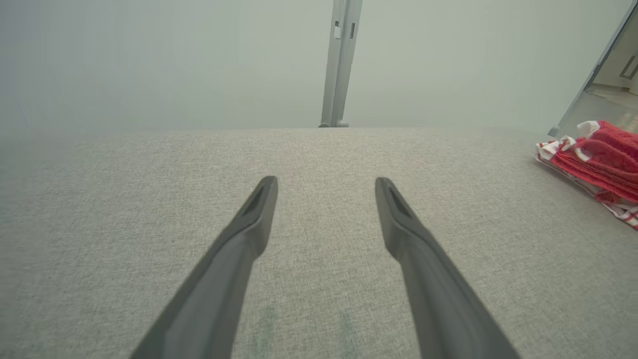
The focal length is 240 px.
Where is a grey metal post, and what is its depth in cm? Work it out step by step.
Position in the image: (341, 60)
Opposite edges: (327, 62), (352, 65)
Size in the image = √((352 − 327)² + (65 − 62)²) = 25 px
Physical size ≈ 6.9 cm
Distance from the camera = focal length × physical size / size in the image = 240 × 6.9 / 25 = 66.2 cm
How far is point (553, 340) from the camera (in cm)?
15.1
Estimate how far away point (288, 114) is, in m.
0.682
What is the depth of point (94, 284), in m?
0.149
